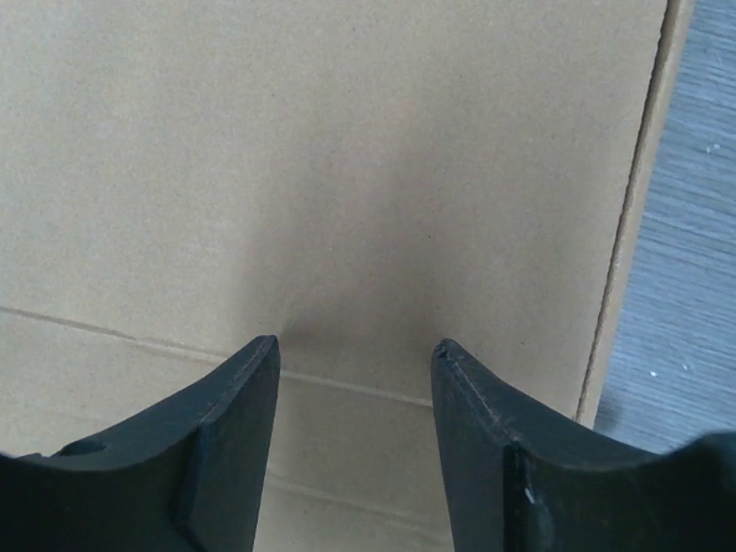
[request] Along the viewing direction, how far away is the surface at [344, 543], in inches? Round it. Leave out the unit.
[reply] 6
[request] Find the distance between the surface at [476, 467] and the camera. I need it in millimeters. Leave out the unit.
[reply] 91
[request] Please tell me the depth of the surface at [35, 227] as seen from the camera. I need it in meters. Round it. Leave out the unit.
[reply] 0.16
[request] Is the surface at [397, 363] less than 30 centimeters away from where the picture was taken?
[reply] Yes
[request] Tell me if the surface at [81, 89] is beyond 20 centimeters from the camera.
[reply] No
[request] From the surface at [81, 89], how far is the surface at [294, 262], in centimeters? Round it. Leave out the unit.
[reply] 8
